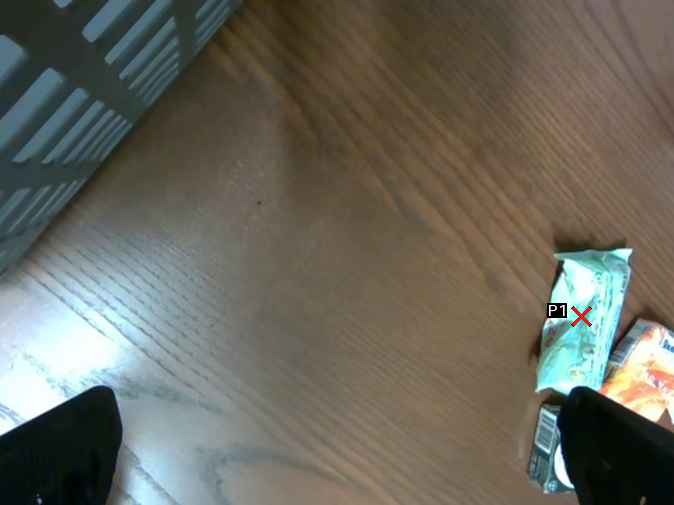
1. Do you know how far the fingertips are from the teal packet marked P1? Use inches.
11.8 inches
